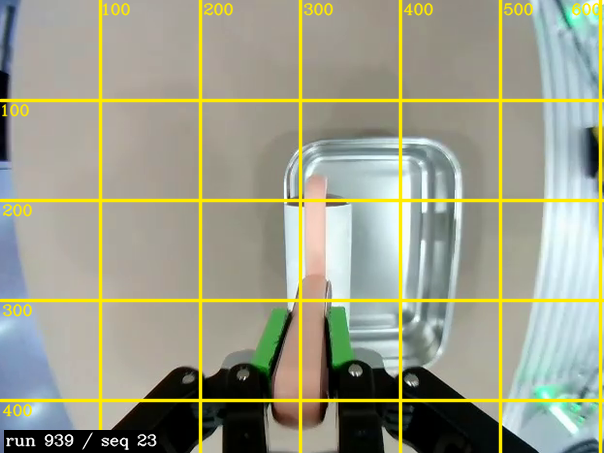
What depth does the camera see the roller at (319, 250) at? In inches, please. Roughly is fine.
7
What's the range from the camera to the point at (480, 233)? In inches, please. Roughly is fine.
12
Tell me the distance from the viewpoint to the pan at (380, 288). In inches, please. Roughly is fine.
12
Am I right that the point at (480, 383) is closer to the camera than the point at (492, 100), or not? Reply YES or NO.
NO
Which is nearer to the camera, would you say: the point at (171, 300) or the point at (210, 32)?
point at (210, 32)
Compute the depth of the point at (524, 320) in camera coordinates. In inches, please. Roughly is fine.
12
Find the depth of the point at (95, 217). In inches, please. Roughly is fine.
13
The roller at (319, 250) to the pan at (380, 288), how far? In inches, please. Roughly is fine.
6
